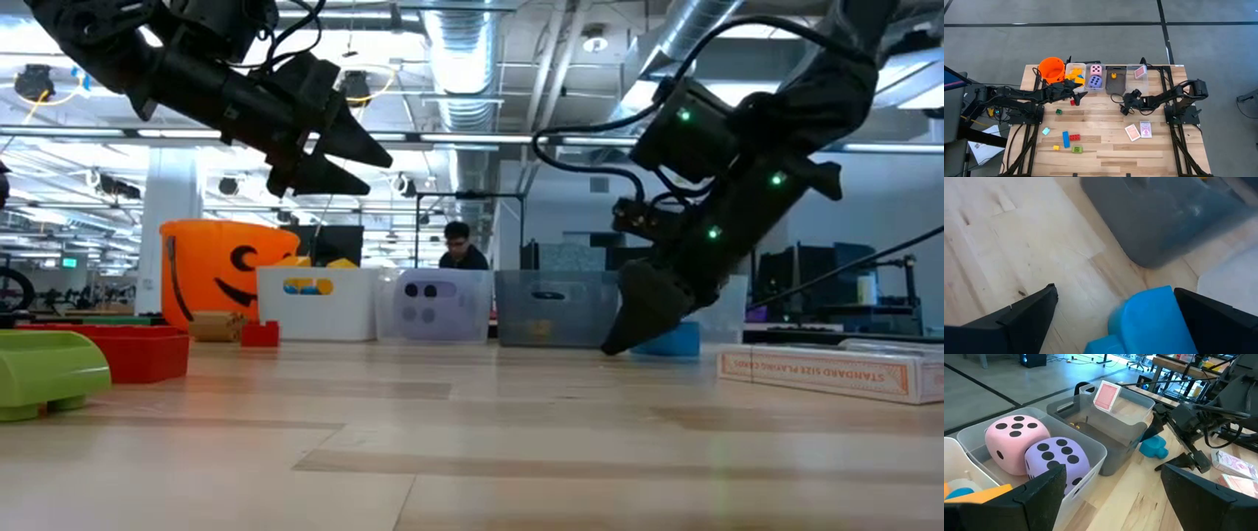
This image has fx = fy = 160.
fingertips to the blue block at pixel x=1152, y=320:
36 millimetres.
